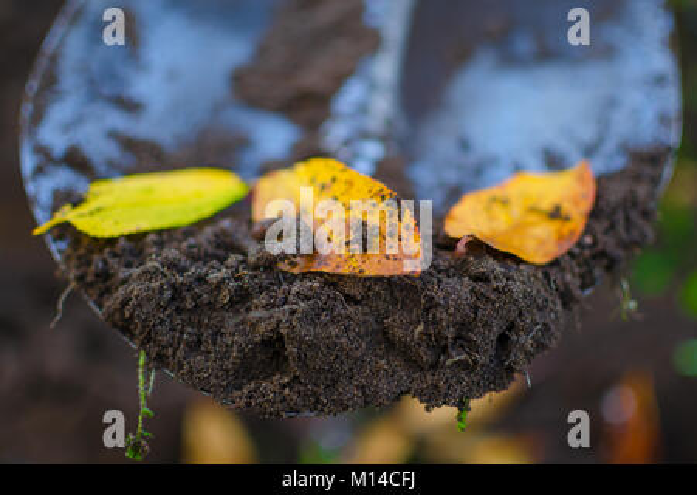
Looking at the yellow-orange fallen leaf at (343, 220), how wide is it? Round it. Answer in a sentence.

The yellow-orange fallen leaf at (343, 220) is approximately 0.03 m in width.

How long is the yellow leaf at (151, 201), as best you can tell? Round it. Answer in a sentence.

The estimated length of the yellow leaf at (151, 201) is 0.07 m.

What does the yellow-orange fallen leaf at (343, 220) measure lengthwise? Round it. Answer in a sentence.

A ruler laid along the yellow-orange fallen leaf at (343, 220) would read about 0.05 m.

